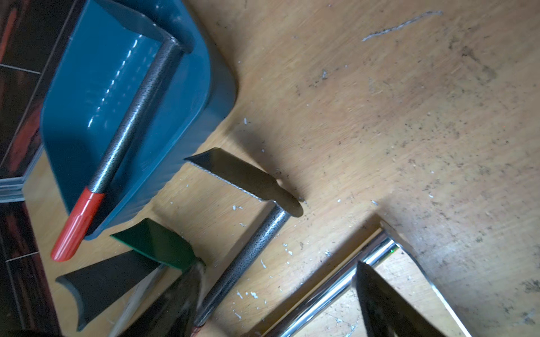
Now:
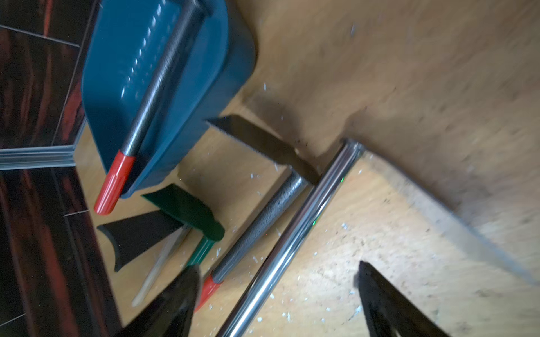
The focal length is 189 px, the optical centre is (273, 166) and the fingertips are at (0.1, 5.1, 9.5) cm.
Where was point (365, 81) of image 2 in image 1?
[338, 119]
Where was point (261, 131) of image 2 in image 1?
[243, 165]
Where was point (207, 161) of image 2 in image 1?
[186, 194]
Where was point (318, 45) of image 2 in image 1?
[295, 86]
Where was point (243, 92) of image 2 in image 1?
[224, 125]
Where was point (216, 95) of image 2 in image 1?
[198, 129]
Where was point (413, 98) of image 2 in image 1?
[379, 135]
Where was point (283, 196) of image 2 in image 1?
[267, 229]
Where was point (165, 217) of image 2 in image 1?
[138, 258]
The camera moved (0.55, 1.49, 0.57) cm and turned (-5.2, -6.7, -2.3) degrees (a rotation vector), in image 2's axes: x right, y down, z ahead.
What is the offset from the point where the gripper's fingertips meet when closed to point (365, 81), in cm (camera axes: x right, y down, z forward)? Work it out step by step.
Match in image 1: (338, 119)
Lens distortion: small, but non-square pixels can throw off triangulation
Depth ≈ 18.2 cm
Right of the camera ≈ 8.9 cm
Down from the camera ≈ -7.7 cm
From the fingertips = (right, down, depth) - fingertips = (8.9, -7.7, 18.2) - (0.1, 5.1, 9.5) = (8.8, -12.8, 8.7) cm
If I closed now, would that point be between the fingertips? no
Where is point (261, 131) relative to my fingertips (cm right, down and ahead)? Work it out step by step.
Match in image 1: (243, 165)
Lens distortion: small, but non-square pixels can throw off triangulation
Depth ≈ 22.1 cm
Right of the camera ≈ -1.4 cm
Down from the camera ≈ -3.9 cm
From the fingertips = (right, down, depth) - fingertips = (-1.4, -3.9, 22.1) - (0.1, 5.1, 9.5) = (-1.5, -9.0, 12.6) cm
If I closed now, would that point be between the fingertips? no
